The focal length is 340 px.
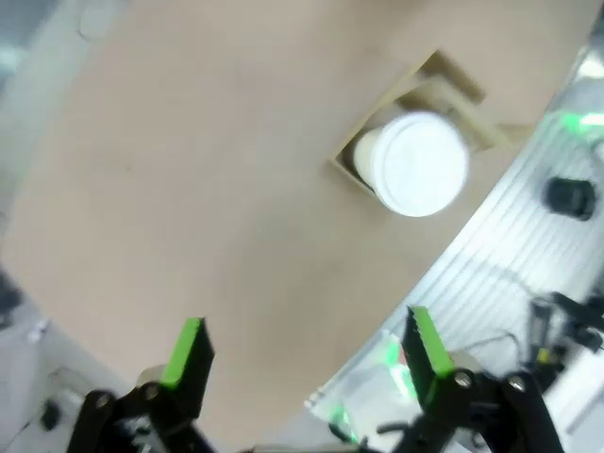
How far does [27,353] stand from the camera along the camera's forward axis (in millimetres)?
1439

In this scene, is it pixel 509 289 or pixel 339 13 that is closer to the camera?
pixel 339 13

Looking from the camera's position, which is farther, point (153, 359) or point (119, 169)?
point (153, 359)

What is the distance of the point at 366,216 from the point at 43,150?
0.52m

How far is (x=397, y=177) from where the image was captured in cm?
28.2

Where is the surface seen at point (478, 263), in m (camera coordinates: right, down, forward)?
(0.364, 0.067, 0.642)

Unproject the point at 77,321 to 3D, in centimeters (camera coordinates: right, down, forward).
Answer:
(-38.8, 15.6, 49.0)

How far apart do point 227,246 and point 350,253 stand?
17.2cm

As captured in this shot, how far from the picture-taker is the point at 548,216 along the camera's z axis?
62.8cm

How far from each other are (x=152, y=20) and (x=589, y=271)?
1.08m

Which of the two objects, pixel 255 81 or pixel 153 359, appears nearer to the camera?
pixel 255 81

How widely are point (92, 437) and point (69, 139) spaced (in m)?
0.51

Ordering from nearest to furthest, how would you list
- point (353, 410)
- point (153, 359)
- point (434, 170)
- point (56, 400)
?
point (434, 170) < point (153, 359) < point (353, 410) < point (56, 400)

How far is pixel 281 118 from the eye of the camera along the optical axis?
43.7 cm

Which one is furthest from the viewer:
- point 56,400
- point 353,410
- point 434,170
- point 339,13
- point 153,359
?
point 56,400

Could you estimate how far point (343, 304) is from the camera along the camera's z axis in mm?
491

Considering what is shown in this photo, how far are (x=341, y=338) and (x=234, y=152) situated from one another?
31.3 centimetres

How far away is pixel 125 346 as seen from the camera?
19.68 inches

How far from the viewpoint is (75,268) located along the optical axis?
471 mm

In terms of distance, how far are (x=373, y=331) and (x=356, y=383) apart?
218 mm

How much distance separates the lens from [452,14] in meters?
0.41

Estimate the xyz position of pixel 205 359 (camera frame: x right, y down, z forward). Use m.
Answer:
(-0.039, 0.052, 0.129)

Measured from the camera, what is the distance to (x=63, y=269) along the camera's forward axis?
0.47 m
